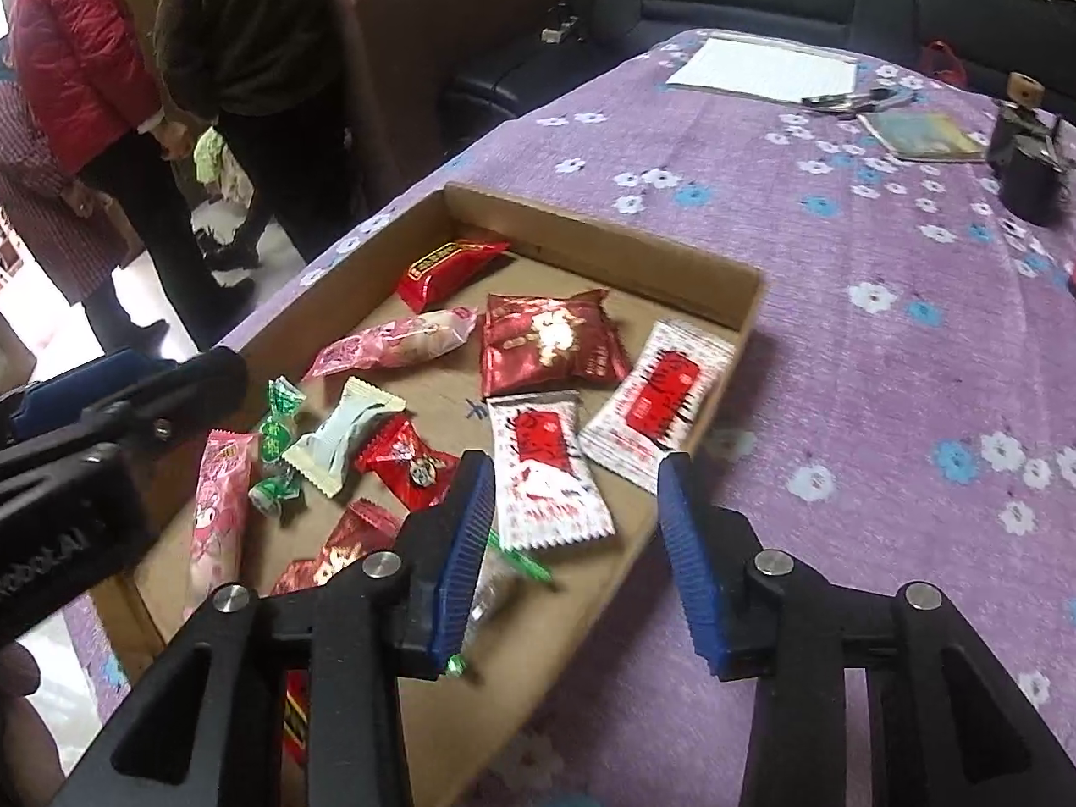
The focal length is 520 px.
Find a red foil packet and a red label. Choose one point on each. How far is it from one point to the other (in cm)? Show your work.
Red foil packet: pixel (537, 340), depth ≈ 22.5 cm
Red label: pixel (673, 375), depth ≈ 21.3 cm
Gap in the image plane ≈ 5.9 cm
Depth gap = 22.5 - 21.3 = 1.2 cm
Straight-line distance = sqrt(gap in the image plane^2 + depth gap^2) = sqrt(5.9^2 + 1.2^2) = 6.0 cm
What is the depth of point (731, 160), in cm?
35.9
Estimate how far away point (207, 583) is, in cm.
15.6
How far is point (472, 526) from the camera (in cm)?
9.5
